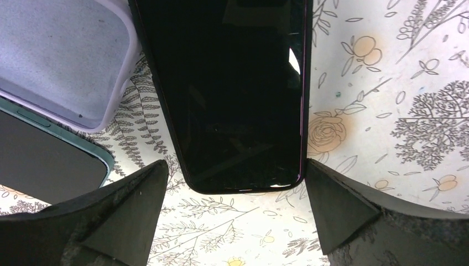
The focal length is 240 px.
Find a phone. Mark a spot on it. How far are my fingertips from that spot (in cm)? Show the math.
Where the fingertips would meet: pixel (235, 165), depth ≈ 14.9 cm
Phone: pixel (227, 47), depth ≈ 10.7 cm
Ahead = object depth − fingertip depth = 10.7 − 14.9 = -4.2 cm
Right of the fingertips ≈ -0.4 cm
Down from the fingertips ≈ -5.8 cm
Distance = √(ahead² + right² + down²) = √((-4.2)² + (-0.4)² + (-5.8)²) = 7.2 cm
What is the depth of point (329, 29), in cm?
11.2
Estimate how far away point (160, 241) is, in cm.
21.0
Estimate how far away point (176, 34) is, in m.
0.104
